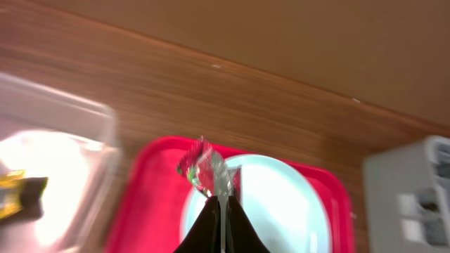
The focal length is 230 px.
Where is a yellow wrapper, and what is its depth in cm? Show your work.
Location: (11, 181)
Edges: (12, 171), (12, 213)
Apparent span = 213 - 171 = 42 px
True span ≈ 4.6 cm
Depth = focal length × true span / apparent span = 230 × 4.6 / 42 = 25.2 cm
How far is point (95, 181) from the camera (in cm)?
28.2
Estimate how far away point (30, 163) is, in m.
0.276
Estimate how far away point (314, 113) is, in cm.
39.3
